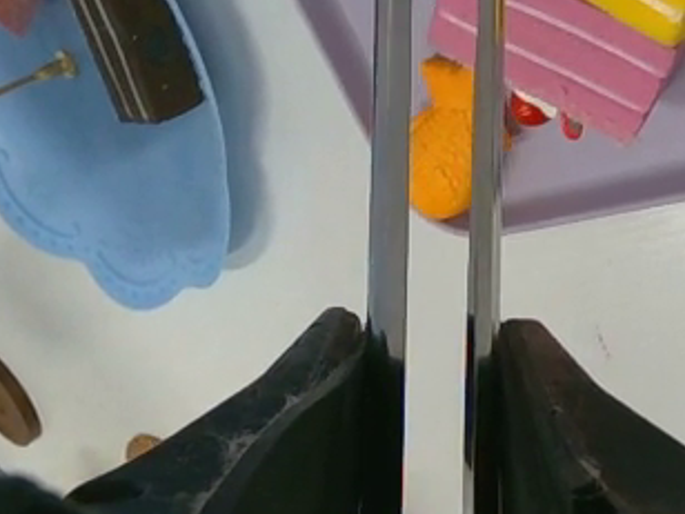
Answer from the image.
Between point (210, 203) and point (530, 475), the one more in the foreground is point (530, 475).
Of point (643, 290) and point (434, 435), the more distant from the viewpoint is point (434, 435).
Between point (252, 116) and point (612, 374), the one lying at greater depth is point (252, 116).
